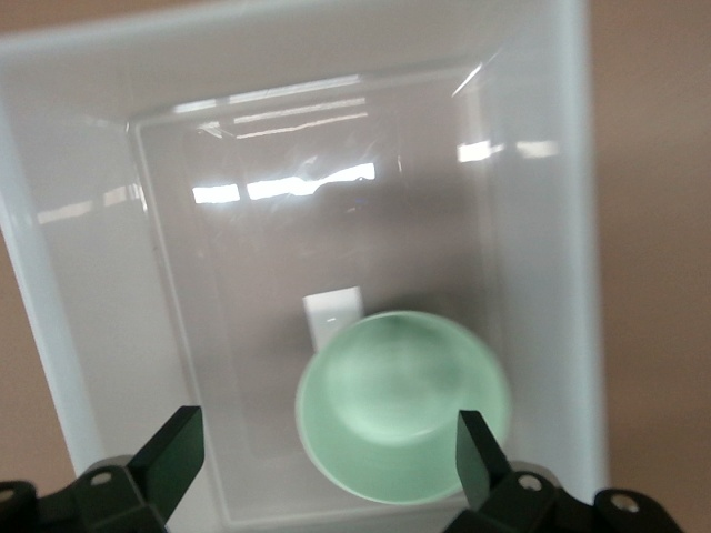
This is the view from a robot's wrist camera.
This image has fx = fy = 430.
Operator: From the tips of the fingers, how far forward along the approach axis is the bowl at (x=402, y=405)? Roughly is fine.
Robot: 13 cm.
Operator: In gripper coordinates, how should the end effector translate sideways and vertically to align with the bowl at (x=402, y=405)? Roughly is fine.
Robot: Right by 4 cm, then down by 4 cm.
